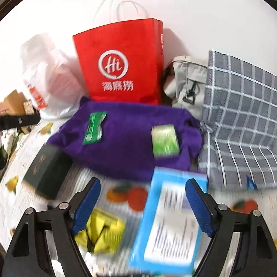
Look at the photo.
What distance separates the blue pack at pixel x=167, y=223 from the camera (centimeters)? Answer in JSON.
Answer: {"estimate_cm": 14.4}
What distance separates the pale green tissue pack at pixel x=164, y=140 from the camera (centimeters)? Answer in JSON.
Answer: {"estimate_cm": 27.6}
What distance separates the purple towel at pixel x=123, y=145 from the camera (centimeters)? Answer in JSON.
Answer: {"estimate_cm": 31.2}
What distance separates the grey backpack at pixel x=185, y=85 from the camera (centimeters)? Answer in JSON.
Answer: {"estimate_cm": 31.3}
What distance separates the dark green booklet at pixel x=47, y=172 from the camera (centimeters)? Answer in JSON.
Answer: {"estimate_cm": 21.5}
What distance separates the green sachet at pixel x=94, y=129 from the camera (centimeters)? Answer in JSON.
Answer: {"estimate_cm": 35.4}
